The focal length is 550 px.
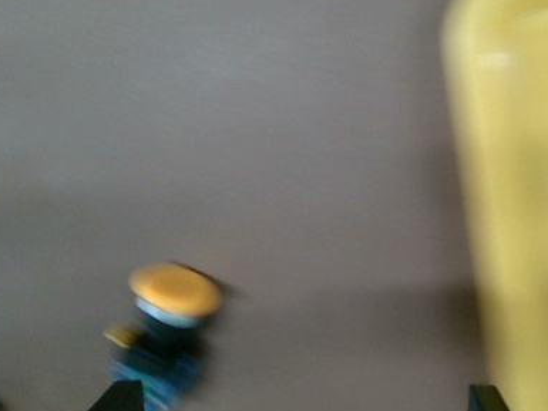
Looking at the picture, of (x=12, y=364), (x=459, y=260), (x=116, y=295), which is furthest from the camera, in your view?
(x=12, y=364)

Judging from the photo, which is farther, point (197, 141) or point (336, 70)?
point (197, 141)

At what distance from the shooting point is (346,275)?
0.288m

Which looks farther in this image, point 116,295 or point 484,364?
point 116,295

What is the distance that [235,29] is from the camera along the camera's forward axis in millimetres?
281

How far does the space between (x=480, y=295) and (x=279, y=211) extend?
0.367 ft

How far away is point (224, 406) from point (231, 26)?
8.33 inches

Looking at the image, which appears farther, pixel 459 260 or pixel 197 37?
pixel 197 37

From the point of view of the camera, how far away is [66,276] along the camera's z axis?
34.1cm

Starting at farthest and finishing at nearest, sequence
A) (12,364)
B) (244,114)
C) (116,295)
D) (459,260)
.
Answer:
1. (12,364)
2. (116,295)
3. (244,114)
4. (459,260)

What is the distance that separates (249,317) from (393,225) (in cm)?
9.7

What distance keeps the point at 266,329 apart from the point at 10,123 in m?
0.186

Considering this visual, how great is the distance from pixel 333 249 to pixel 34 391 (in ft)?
0.706

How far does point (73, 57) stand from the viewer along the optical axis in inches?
12.29

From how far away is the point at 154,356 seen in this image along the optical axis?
0.301 metres

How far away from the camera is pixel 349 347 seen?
296mm

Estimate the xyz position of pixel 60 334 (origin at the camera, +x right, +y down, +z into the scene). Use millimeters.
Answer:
(-126, 78, 350)

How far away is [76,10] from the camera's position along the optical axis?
1.005 feet

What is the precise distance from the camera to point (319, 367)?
0.303m

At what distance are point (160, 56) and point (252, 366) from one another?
0.579 ft

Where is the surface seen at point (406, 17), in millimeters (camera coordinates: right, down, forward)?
(63, -89, 254)

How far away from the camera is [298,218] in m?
0.290

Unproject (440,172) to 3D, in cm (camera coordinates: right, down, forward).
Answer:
(8.2, -1.6, 26.3)
